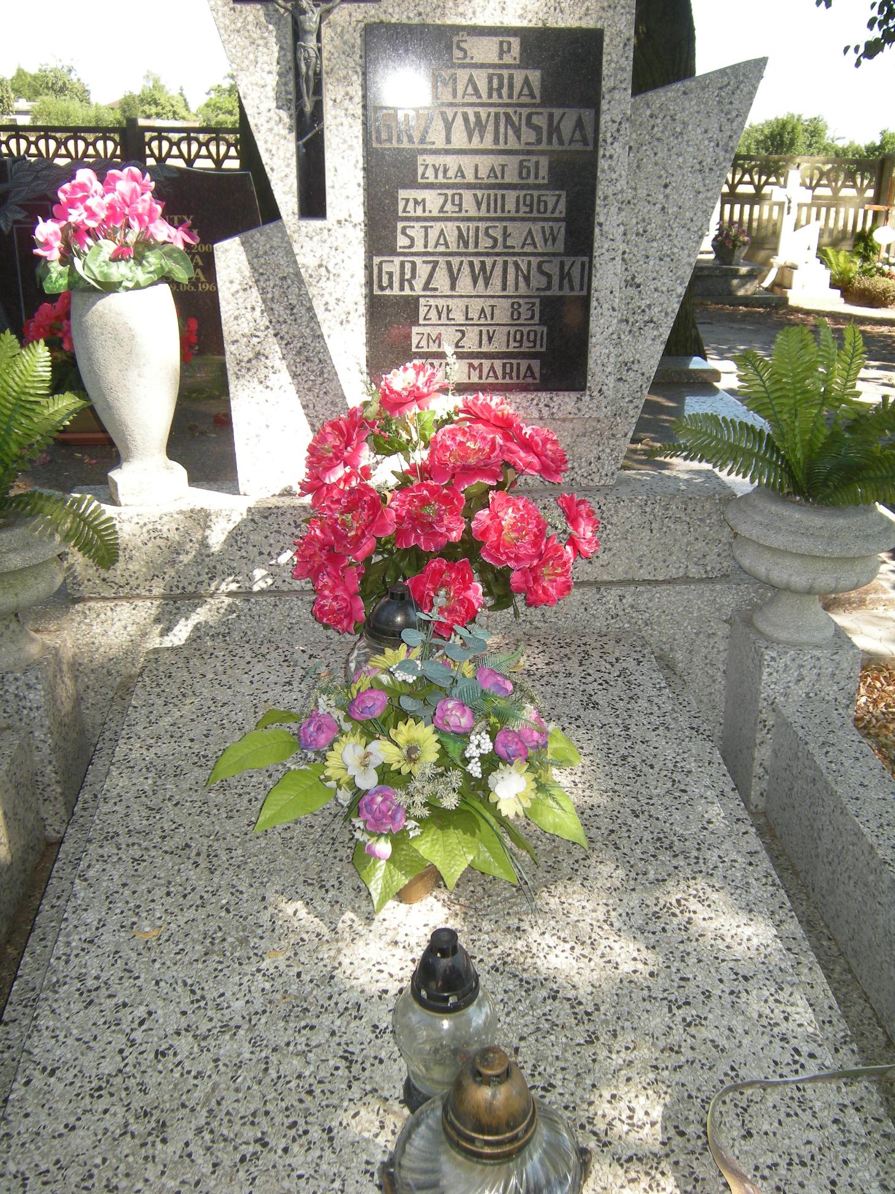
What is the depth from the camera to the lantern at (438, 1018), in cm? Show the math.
Opposite edges: (446, 927), (411, 1109)
True size parallel to the image plane: about 19.8 cm
Apparent size = sqrt((446 - 411)^2 + (1109 - 927)^2) = 185 px
Focal length: about 1070 px
Depth = focal length * true size / apparent size = 1070 * 19.8 / 185 = 114.5 cm
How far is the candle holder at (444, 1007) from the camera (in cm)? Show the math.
Opposite edges: (448, 927), (411, 1110)
True size parallel to the image plane: about 19.9 cm
Apparent size = sqrt((448 - 411)^2 + (1110 - 927)^2) = 187 px
Depth = focal length * true size / apparent size = 1070 * 19.9 / 187 = 113.9 cm
